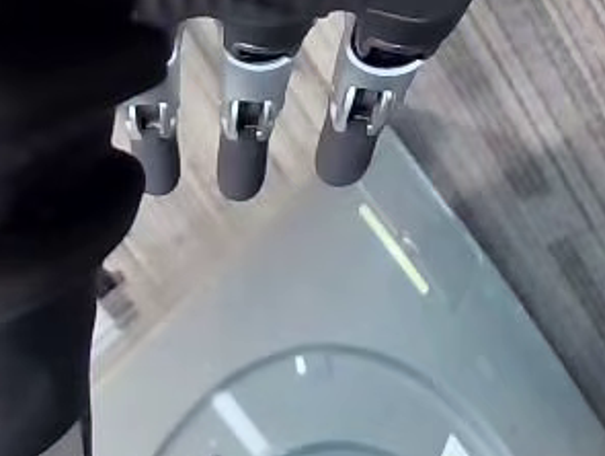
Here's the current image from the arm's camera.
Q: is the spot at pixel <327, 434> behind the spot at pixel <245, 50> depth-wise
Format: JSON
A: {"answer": true}
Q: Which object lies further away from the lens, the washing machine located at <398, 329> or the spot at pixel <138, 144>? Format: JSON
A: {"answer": "washing machine located at <398, 329>"}
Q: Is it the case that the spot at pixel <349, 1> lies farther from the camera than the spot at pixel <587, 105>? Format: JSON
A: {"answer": false}
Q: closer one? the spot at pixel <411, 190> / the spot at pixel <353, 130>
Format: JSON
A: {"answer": "spot at pixel <353, 130>"}
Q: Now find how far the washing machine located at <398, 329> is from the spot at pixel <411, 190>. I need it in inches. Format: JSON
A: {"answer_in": 5.8}
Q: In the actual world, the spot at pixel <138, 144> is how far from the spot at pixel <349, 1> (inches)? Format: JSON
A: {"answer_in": 3.1}
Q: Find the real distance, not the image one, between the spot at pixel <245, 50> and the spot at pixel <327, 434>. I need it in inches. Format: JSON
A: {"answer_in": 13.0}
